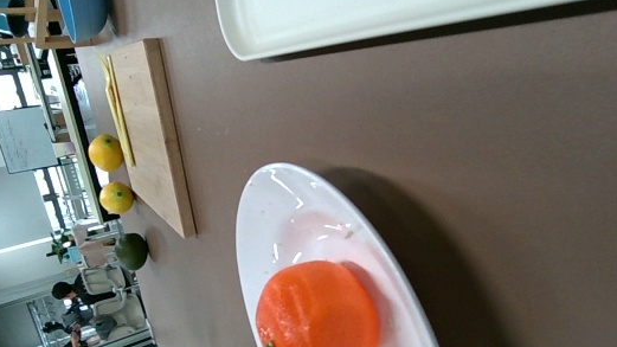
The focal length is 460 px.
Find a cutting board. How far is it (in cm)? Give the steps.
Pixel: (156, 175)
Opposite edges: (132, 44), (166, 222)
Apparent span = sqrt((166 - 132)^2 + (222 - 44)^2) = 181 px
Actual span ≈ 23.3 cm
Distance = focal length * actual span / apparent span = 460 * 23.3 / 181 = 59.2 cm
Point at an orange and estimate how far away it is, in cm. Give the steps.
Pixel: (317, 321)
Opposite edges: (262, 344), (374, 307)
Apparent span = sqrt((374 - 262)^2 + (344 - 307)^2) = 118 px
Actual span ≈ 6.3 cm
Distance = focal length * actual span / apparent span = 460 * 6.3 / 118 = 24.6 cm
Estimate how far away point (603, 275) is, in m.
0.147
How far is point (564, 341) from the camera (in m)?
0.165
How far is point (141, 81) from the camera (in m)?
0.550
